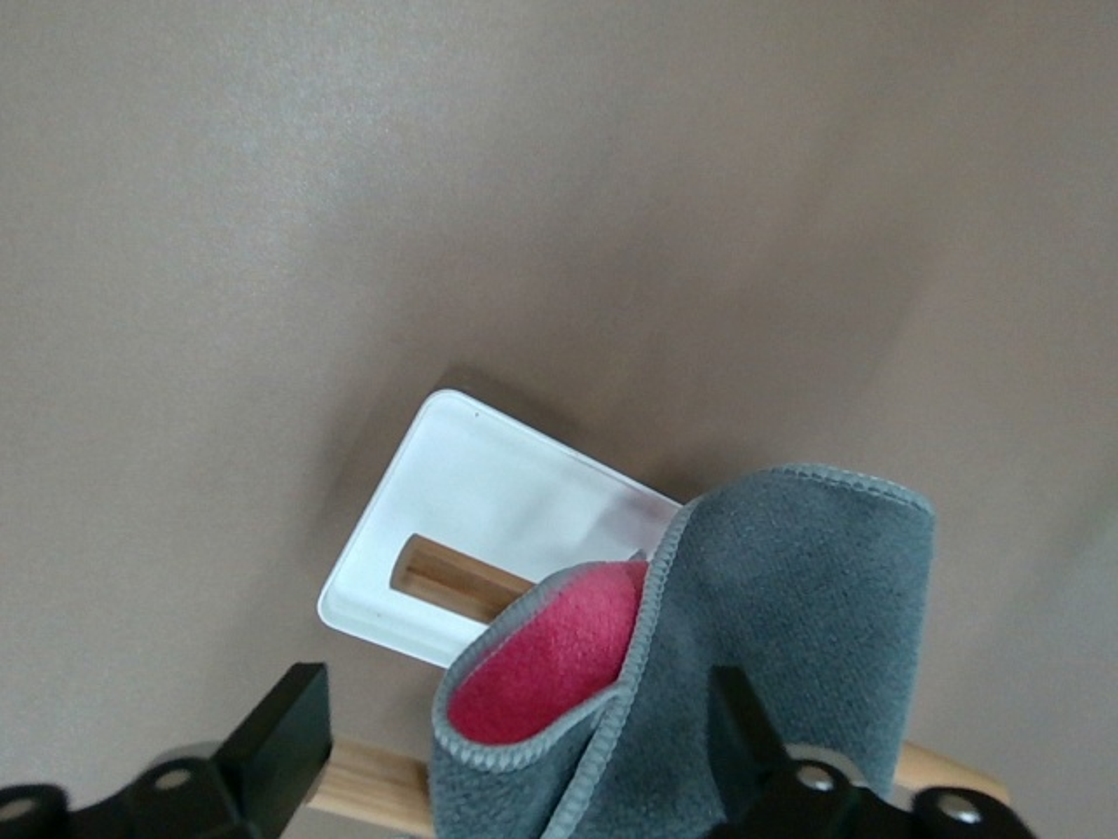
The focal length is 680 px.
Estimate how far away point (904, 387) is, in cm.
30.6
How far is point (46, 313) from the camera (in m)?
0.220
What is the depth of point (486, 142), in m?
0.238
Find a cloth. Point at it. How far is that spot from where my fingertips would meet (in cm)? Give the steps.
Where the fingertips would meet: at (522, 683), depth ≈ 16.4 cm
Cloth: at (790, 575), depth ≈ 17.5 cm
Ahead = object depth - fingertip depth = 17.5 - 16.4 = 1.1 cm
Right of the fingertips ≈ 6.9 cm
Down from the fingertips ≈ -2.4 cm
Straight-line distance = √(ahead² + right² + down²) = √(1.1² + 6.9² + (-2.4)²) = 7.4 cm
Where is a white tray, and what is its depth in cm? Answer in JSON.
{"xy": [476, 481], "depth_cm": 26.4}
